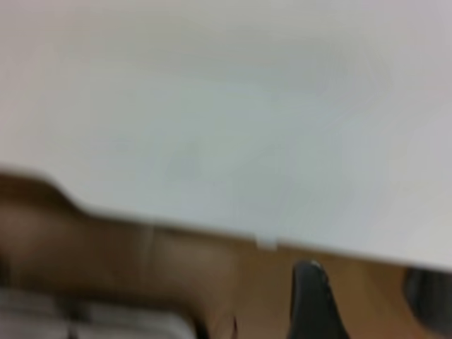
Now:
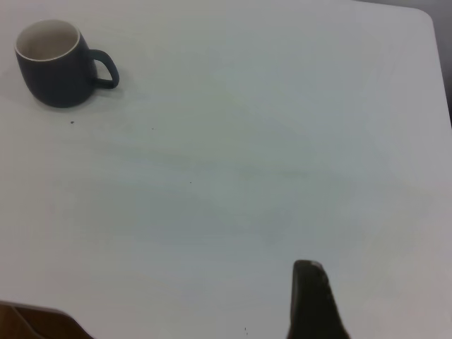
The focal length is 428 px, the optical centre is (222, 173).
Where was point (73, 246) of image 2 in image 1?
[44, 113]
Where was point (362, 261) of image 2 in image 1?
[371, 134]
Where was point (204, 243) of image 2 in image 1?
[194, 112]
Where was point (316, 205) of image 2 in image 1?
[325, 66]
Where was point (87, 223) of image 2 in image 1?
[56, 86]
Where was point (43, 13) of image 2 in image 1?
out of view
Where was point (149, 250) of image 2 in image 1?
[131, 119]
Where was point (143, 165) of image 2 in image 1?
[118, 11]
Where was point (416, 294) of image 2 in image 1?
[424, 170]
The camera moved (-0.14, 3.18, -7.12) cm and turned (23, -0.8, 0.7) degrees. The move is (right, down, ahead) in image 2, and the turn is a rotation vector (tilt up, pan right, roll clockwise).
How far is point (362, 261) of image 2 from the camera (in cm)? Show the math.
Match in image 1: (371, 134)
Lens distortion: small
With the camera's turn undone = (371, 134) rotated by (-23, 0.8, -0.7) degrees = (385, 309)
Parallax in y = 309 − 261 = 48 px
Pixels from centre = 309 − 173 = 136 px
Depth = (focal length × move down − pixels from centre × move ahead) / parallax = (428 × 3.18 − 136 × (-7.12)) / 48 = (1361.04 − (-968.32)) / 48 = 2329.36 / 48 = 48.5 cm
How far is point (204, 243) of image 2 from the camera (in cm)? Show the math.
Match in image 1: (194, 112)
Lens distortion: small
With the camera's turn undone = (194, 112) rotated by (-23, 0.8, -0.7) degrees = (200, 287)
Parallax in y = 287 − 243 = 44 px
Pixels from centre = 287 − 173 = 114 px
Depth = (focal length × move down − pixels from centre × move ahead) / parallax = (428 × 3.18 − 114 × (-7.12)) / 44 = (1361.04 − (-811.68)) / 44 = 2172.72 / 44 = 49.4 cm
